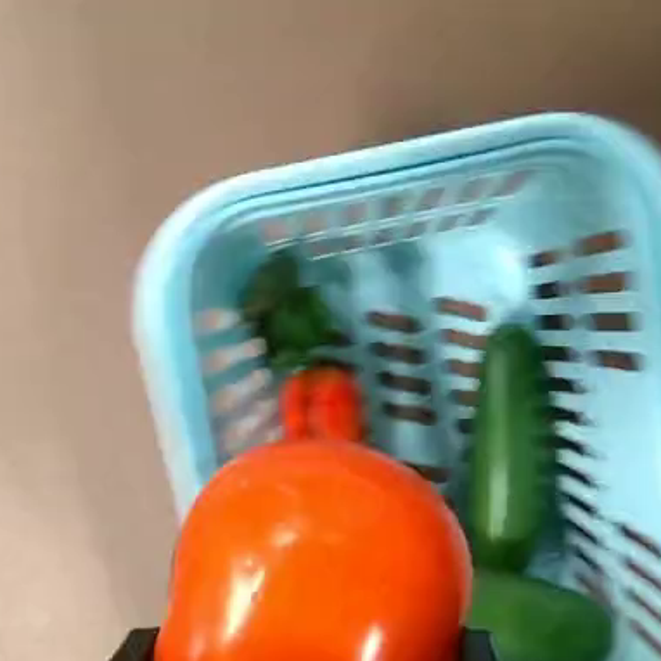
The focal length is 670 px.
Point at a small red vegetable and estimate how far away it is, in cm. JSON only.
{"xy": [319, 398], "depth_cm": 35.9}
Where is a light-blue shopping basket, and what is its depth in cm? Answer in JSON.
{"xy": [166, 291], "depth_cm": 23.7}
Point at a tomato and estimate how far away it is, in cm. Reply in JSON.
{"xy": [314, 620], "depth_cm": 13.1}
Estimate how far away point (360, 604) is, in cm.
13.2
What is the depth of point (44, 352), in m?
0.389
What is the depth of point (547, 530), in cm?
39.9
